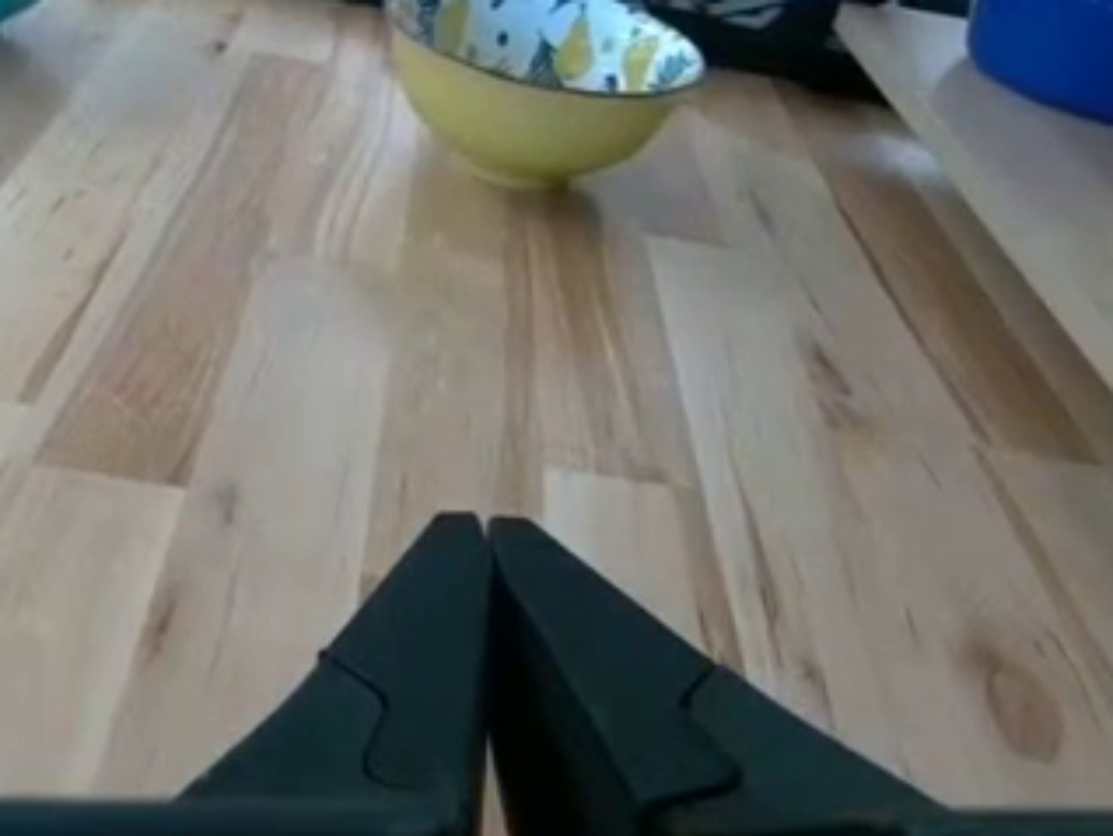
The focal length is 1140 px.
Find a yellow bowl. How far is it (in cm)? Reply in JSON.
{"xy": [516, 43], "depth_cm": 46.9}
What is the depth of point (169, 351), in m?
0.314
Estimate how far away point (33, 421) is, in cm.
28.2
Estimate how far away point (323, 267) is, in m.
0.363
